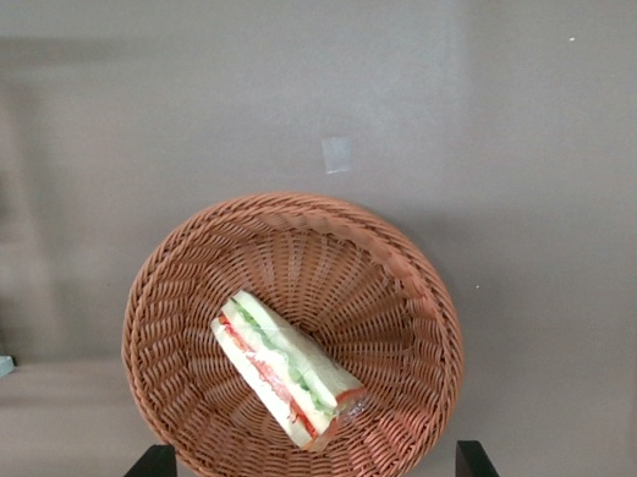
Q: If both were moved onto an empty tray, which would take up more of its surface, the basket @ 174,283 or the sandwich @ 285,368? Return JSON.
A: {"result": "the basket"}
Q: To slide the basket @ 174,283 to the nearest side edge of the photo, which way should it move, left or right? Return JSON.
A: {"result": "left"}
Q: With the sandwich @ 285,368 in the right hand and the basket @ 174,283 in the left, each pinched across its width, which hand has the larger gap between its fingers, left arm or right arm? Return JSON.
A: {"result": "left arm"}
